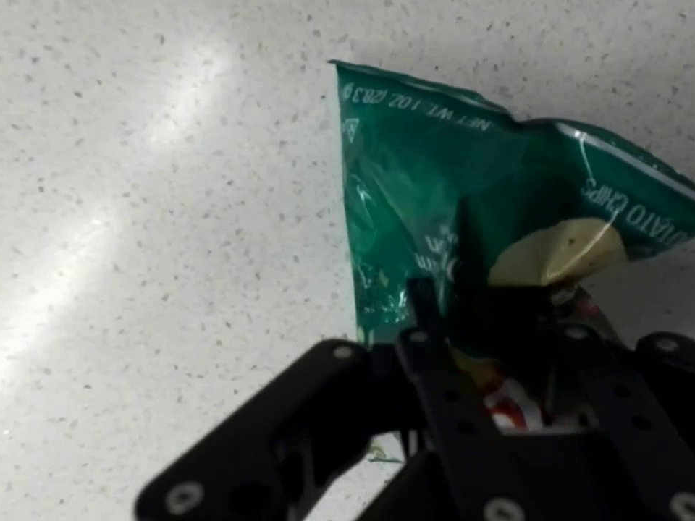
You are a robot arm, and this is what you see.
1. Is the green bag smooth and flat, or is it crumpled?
The green bag is crumpled and creased.
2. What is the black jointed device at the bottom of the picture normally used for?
Gripping and picking up objects
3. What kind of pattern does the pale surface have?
Speckled
4. how far away is the packet at pixel (404, 181) from the point at (334, 40)
Roughly is fine.
Approx. 8cm
